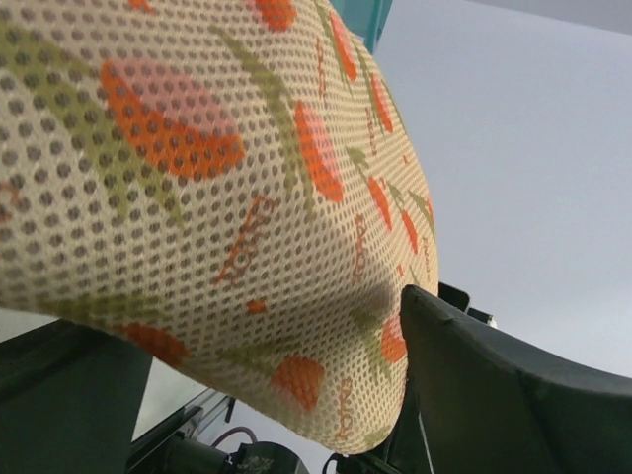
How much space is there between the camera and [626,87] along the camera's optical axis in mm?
734

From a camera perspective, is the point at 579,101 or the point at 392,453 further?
the point at 579,101

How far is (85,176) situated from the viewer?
67mm

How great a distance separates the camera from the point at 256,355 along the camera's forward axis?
10.6 cm

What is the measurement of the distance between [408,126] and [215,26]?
27.59 inches

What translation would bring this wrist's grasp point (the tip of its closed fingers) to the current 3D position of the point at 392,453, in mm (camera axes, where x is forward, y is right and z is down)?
(82, 55, 98)

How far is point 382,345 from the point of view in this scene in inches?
5.93

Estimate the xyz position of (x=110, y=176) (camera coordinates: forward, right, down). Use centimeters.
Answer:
(7.0, -3.5, -1.0)

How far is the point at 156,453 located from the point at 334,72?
1.255 feet

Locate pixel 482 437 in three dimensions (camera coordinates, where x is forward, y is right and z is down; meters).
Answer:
(0.083, 0.032, 0.039)

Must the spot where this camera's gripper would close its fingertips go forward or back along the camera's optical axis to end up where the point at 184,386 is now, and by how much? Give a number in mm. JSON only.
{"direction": "forward", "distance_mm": 282}

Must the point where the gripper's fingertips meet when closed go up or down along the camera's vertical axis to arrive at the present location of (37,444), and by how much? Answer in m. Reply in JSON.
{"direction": "down", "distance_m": 0.020}

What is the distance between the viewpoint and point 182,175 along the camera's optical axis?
0.260 ft

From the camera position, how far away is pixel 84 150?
67 millimetres

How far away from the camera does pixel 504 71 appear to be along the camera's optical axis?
2.474ft

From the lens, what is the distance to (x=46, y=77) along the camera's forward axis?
0.062 meters

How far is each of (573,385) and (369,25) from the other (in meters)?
0.473

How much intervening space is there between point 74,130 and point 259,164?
37 mm

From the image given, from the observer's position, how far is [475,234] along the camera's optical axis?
0.718m

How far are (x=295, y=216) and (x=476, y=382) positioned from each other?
2.05 inches

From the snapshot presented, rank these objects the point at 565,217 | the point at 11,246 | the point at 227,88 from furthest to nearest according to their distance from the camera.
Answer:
the point at 565,217
the point at 227,88
the point at 11,246

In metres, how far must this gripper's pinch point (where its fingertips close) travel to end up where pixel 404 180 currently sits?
0.070

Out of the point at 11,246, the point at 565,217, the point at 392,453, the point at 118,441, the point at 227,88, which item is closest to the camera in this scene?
the point at 11,246

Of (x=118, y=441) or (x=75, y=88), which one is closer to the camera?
(x=75, y=88)

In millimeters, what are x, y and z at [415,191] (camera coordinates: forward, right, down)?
(186, 42, -20)

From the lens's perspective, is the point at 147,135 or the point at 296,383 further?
the point at 296,383
